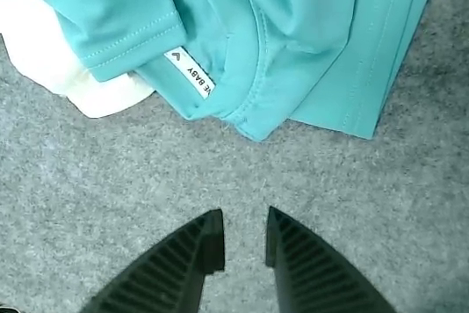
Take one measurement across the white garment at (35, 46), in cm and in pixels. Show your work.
True size: about 3.5 cm
Opposite edges: (17, 69), (57, 20)
Size in the image = sqrt((57 - 17)^2 + (69 - 20)^2) = 63 px
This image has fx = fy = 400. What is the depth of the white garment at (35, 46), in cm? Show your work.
Distance from the camera = focal length * true size / size in the image = 400 * 3.5 / 63 = 22.2 cm
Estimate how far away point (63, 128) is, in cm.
25.8
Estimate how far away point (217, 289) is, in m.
0.262
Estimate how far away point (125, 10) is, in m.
0.200
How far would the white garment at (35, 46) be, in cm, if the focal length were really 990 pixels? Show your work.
Distance from the camera = focal length * true size / size in the image = 990 * 3.5 / 63 = 55.0 cm
